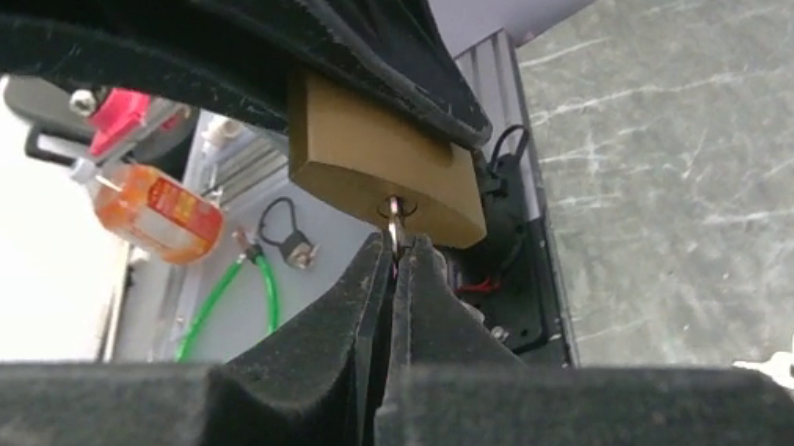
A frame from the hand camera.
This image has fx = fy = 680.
Input: Does the orange bottle at 148,211 measure narrower than 7 cm?
A: No B: Yes
Output: A: No
Input: Horizontal centring check: should the orange bottle at 148,211 move left or right, with the camera held still?
A: right B: left
Output: A: right
